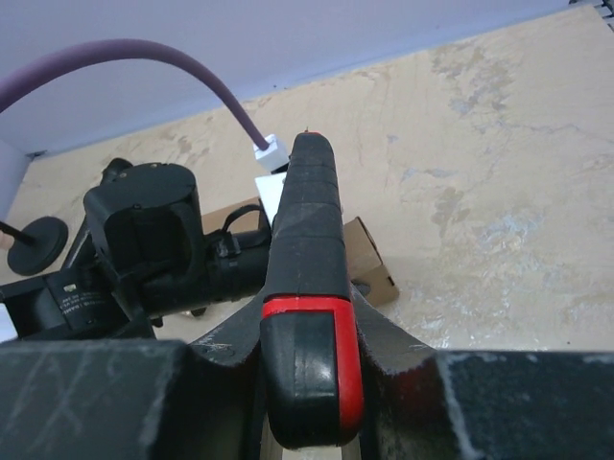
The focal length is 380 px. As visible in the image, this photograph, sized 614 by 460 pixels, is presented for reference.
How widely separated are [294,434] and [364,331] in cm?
2.9

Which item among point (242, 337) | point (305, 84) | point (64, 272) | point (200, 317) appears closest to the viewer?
point (242, 337)

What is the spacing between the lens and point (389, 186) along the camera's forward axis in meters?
0.52

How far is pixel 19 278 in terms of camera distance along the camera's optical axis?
64.8 cm

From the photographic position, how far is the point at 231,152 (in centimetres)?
64.6

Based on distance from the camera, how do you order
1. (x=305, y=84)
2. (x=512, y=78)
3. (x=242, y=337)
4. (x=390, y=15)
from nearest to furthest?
(x=242, y=337) < (x=512, y=78) < (x=390, y=15) < (x=305, y=84)

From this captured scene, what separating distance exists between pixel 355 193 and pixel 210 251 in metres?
0.28

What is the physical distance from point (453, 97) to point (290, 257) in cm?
56.1

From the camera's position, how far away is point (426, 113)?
56.6cm

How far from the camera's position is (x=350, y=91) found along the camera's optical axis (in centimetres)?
63.5

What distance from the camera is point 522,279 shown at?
41.6 centimetres

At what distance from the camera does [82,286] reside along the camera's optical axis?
25.8 cm

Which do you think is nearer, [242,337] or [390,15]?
[242,337]

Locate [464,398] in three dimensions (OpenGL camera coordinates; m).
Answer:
(0.013, -0.014, -0.031)

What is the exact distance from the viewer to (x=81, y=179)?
736 mm

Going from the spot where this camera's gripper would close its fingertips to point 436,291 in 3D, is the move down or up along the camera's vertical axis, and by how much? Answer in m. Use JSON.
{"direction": "down", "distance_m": 0.047}

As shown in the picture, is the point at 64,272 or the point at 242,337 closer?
the point at 242,337

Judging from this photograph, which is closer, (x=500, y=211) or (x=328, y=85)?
(x=500, y=211)

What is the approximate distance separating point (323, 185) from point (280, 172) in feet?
0.51

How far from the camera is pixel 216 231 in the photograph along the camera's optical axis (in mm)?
318

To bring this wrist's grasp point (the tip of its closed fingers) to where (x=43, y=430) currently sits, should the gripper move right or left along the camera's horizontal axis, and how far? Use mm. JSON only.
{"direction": "left", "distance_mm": 20}

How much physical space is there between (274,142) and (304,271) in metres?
0.19

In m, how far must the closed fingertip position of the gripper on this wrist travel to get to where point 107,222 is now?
0.14

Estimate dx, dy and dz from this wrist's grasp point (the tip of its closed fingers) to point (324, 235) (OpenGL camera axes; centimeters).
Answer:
(0.4, 1.8, 4.8)

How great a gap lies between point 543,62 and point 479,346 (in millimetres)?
434

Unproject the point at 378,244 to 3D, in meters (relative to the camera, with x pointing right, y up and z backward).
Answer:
(0.082, -0.012, -0.486)

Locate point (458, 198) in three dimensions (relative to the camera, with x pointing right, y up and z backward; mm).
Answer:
(185, 48, -484)
